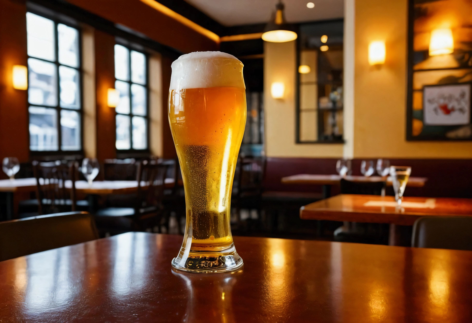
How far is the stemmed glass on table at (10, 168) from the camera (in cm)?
383.6
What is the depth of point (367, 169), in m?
3.818
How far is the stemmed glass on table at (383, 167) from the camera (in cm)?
373.0
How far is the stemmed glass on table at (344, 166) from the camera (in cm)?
413.7
